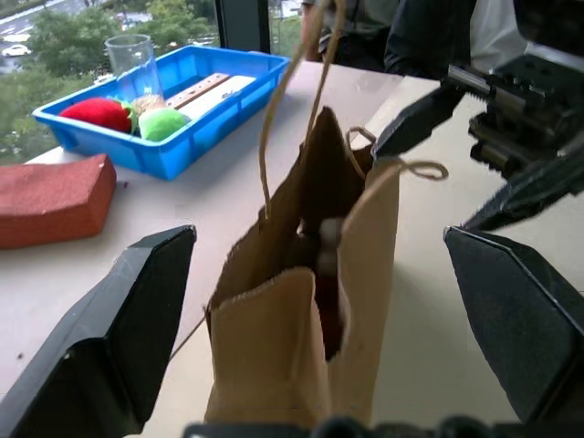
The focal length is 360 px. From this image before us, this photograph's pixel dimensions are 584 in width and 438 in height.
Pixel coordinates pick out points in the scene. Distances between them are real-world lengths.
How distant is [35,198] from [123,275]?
37.9cm

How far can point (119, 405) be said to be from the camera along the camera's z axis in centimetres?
6.7

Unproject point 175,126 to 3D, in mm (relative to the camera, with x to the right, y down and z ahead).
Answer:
(-150, -122, 471)

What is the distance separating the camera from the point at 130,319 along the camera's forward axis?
0.066 metres

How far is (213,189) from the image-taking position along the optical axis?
0.444m

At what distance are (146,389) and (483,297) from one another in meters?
0.078

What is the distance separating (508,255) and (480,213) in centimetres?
8.7

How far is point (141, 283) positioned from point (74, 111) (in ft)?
1.676

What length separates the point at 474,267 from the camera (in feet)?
0.300

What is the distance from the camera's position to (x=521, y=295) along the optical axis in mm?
73

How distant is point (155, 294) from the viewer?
0.247ft

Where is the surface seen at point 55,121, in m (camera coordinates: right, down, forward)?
(-0.304, -0.126, 0.461)

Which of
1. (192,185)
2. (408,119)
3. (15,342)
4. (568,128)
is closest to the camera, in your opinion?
(568,128)

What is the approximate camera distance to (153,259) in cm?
7.6

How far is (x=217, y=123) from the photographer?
50.5cm

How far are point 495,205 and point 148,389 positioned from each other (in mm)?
145

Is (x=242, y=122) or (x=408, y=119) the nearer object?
(x=408, y=119)

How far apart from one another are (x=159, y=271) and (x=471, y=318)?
7.8cm

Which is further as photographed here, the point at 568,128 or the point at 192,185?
the point at 192,185

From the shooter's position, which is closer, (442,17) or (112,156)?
(112,156)

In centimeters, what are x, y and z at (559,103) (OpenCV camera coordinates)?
(12.6, -5.5, 16.8)

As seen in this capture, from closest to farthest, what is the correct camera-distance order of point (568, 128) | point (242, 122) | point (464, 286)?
point (464, 286), point (568, 128), point (242, 122)

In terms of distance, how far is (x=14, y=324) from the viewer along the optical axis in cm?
30.9
